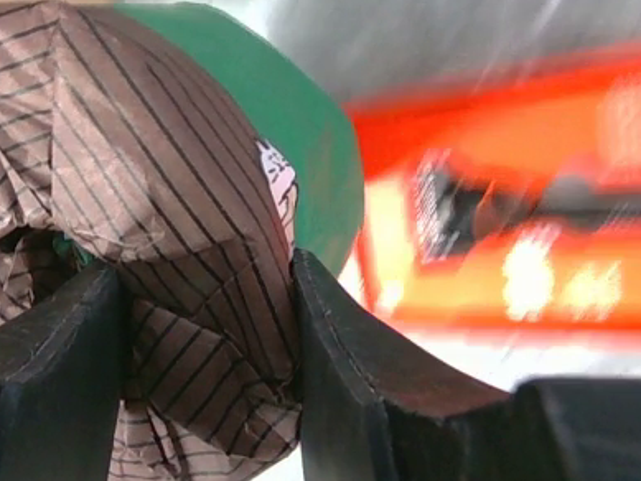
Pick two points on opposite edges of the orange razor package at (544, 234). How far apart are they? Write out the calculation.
Actual size ~ 10.4 cm
Endpoints: (544, 68), (544, 326)
Size in the image = 326 - 68 = 258 px
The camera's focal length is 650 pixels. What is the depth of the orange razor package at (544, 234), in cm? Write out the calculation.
Distance = focal length * actual size / size in the image = 650 * 10.4 / 258 = 26.2 cm
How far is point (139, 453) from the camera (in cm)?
13.2
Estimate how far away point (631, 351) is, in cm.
26.2
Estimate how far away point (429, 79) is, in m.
0.27
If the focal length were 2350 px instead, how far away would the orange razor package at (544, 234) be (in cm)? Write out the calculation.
Distance = focal length * actual size / size in the image = 2350 * 10.4 / 258 = 94.7 cm
